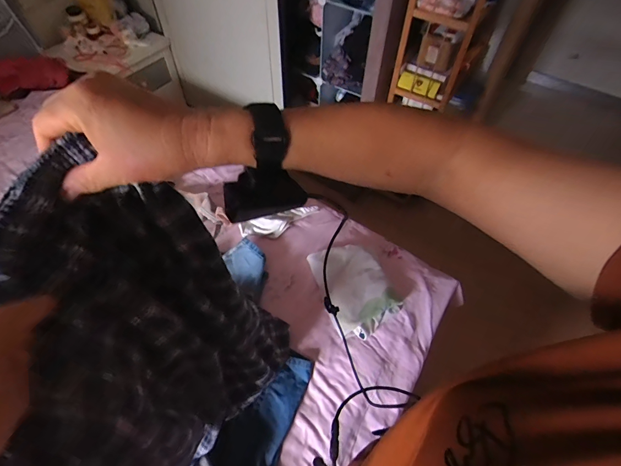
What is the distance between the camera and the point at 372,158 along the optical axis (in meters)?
0.292

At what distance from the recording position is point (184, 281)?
411mm

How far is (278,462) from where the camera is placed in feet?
2.271

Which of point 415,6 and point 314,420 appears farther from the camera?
point 415,6

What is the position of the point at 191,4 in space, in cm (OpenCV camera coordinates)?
(-54.1, -104.3, 154.6)

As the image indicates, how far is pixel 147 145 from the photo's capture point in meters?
0.237

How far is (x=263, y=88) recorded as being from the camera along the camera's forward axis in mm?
1670

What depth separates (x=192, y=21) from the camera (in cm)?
161.3

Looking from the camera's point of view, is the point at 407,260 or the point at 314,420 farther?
the point at 407,260

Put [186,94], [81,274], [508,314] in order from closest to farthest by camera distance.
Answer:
[81,274]
[508,314]
[186,94]

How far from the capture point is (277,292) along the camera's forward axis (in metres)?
0.922

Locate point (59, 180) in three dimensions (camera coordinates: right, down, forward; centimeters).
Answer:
(-18.9, -3.9, 25.6)

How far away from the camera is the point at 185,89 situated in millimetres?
1921

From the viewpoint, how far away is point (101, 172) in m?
0.253

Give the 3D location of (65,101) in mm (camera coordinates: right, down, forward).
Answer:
(-158, -85, 220)

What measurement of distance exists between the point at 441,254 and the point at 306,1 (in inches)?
47.75

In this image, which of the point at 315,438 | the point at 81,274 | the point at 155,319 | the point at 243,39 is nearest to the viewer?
the point at 81,274

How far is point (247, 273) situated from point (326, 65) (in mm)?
1132

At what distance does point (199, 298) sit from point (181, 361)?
0.097 meters

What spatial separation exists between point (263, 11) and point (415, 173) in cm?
137.3

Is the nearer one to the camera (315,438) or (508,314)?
(315,438)

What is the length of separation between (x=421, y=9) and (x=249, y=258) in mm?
958

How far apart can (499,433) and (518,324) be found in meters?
1.251
